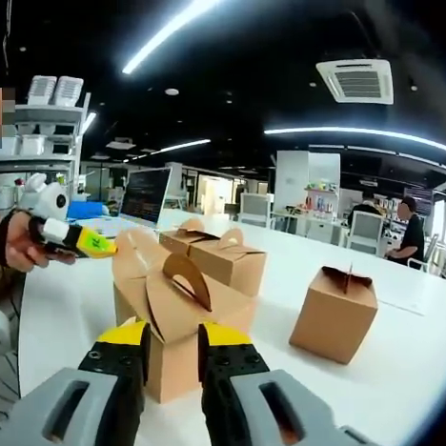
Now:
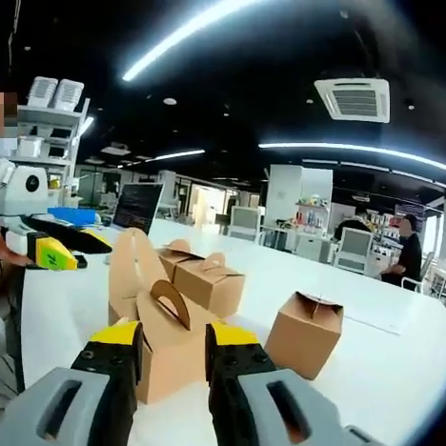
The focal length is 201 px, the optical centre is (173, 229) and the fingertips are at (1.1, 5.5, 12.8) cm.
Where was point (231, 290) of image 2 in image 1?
[252, 268]
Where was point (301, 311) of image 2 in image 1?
[332, 286]
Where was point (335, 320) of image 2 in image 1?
[369, 295]
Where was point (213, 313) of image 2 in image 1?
[236, 290]
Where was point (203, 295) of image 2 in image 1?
[223, 273]
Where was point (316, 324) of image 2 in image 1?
[351, 299]
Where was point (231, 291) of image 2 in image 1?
[252, 269]
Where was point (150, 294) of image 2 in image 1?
[163, 273]
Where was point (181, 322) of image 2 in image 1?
[200, 303]
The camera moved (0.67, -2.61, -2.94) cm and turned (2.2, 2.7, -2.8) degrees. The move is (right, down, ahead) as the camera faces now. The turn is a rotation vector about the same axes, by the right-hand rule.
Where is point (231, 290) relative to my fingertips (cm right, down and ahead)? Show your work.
Match in image 1: (252, 268)
Lens distortion: too large to triangulate
Depth: about 33.1 cm
Right of the camera: about 10.0 cm
Down from the camera: about 10.6 cm
From the fingertips = (right, down, depth) - fingertips = (10.0, 10.6, 33.1) - (1.1, 5.5, 12.8) = (8.9, 5.1, 20.3) cm
Would the fingertips close on that exact spot? no
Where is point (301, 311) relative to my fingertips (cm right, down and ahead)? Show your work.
Match in image 1: (332, 286)
Lens distortion: too large to triangulate
Depth: about 21.2 cm
Right of the camera: about 17.0 cm
Down from the camera: about 10.8 cm
From the fingertips = (right, down, depth) - fingertips = (17.0, 10.8, 21.2) - (1.1, 5.5, 12.8) = (15.9, 5.3, 8.4) cm
Would the fingertips close on that exact spot? no
